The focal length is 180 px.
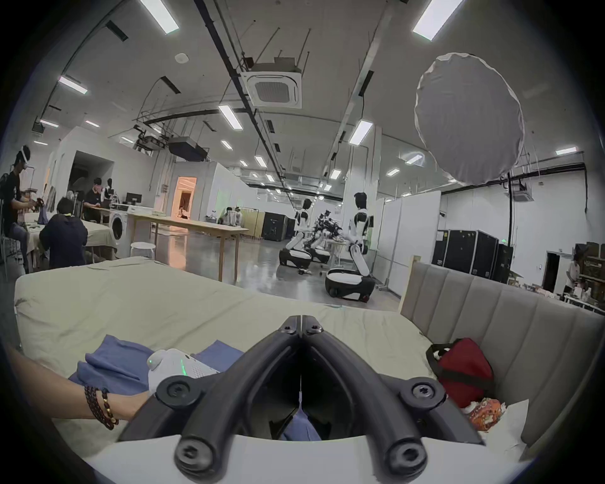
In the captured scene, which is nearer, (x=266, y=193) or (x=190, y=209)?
(x=190, y=209)

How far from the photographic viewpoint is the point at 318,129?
6.372 m

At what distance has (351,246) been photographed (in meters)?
2.493

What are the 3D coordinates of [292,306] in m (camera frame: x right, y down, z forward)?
(-0.054, 0.346, 0.916)

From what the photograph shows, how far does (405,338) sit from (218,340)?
77.0cm

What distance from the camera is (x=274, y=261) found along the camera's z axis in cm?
429.2

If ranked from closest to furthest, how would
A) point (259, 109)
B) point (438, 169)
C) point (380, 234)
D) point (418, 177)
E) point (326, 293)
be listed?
point (326, 293)
point (380, 234)
point (259, 109)
point (438, 169)
point (418, 177)

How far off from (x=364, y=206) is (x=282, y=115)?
5.767 metres

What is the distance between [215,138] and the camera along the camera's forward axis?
7513 millimetres

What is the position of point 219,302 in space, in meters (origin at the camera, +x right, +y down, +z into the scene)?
(-0.400, 0.292, 0.773)

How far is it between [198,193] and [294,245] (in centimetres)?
520.6

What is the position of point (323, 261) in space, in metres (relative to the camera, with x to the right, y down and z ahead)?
(0.564, 0.538, 4.873)

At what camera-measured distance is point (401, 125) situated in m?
4.784

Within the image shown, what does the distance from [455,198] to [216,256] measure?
357.86 inches

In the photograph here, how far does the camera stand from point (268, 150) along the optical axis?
6175 millimetres

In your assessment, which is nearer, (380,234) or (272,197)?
(380,234)

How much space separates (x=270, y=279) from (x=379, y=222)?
2.797m

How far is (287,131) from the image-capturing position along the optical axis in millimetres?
6976

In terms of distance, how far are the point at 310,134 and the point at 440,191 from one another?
6.479m

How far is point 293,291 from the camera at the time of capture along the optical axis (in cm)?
245.6

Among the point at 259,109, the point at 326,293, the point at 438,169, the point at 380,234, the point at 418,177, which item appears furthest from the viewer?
the point at 418,177

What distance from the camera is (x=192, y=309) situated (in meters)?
0.631

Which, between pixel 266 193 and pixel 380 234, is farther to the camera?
pixel 266 193
